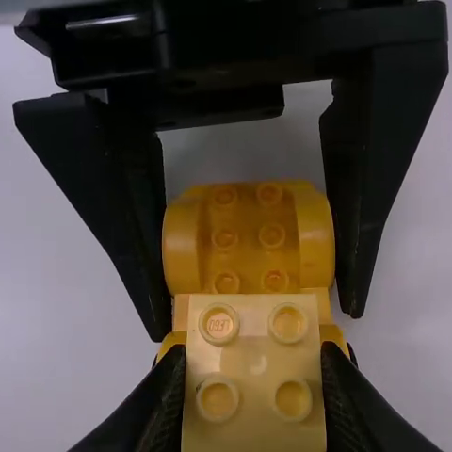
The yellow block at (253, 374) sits 3.3 inches from the camera.
